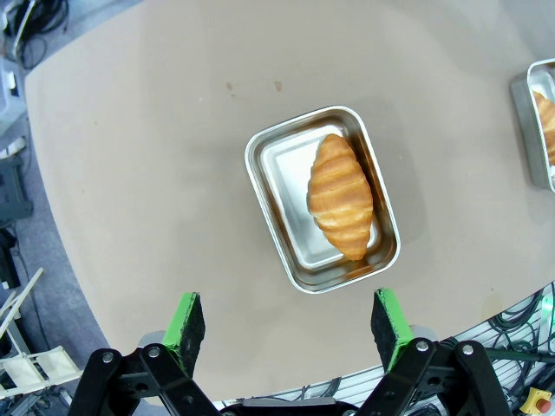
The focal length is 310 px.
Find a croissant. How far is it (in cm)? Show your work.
Location: (340, 194)
Opposite edges: (340, 137), (340, 250)
Span in pixels = 250 − 137 = 113 px
Real span ≈ 12.7 cm
Distance = focal length × real span / span in pixels = 310 × 12.7 / 113 = 34.8 cm
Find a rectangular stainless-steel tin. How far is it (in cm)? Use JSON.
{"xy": [280, 153], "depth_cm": 36.4}
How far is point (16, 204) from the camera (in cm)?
115.4
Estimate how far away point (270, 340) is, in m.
0.410
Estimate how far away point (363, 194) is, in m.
0.326
